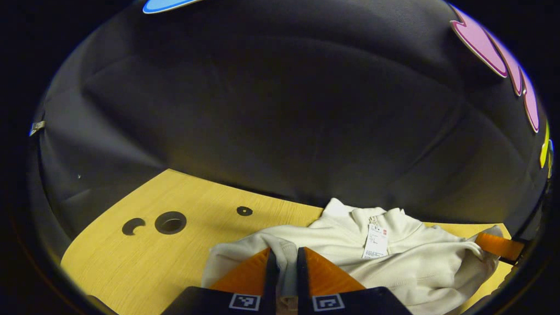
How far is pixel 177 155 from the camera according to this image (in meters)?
0.305

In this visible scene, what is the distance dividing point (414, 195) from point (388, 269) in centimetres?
15.4

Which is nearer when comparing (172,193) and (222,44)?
(222,44)

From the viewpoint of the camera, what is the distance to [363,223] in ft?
0.797

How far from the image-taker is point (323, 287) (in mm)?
64

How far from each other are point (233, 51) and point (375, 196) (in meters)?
0.302

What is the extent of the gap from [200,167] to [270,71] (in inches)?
9.39

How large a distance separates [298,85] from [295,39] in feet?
0.187

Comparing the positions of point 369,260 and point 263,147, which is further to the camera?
point 263,147

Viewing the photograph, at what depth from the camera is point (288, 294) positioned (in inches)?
2.70

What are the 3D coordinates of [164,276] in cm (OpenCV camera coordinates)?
(-14.4, 15.6, 12.9)

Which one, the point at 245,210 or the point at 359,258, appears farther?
the point at 245,210

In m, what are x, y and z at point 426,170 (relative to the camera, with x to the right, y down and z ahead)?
(0.210, 0.016, 0.187)

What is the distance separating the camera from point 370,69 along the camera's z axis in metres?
0.133

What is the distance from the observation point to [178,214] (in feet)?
0.775

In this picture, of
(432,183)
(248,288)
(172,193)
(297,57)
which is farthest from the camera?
(172,193)

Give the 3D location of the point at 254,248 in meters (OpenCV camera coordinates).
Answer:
(-0.023, 0.088, 0.131)

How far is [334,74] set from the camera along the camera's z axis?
148 millimetres

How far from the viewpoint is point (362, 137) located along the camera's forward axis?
18.8 cm

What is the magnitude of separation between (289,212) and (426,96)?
27.1 centimetres

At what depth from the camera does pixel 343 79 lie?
0.150 meters

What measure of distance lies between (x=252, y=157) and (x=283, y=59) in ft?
0.528

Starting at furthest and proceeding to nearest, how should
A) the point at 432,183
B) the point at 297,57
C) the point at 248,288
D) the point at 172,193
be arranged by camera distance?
the point at 172,193 > the point at 432,183 > the point at 297,57 > the point at 248,288
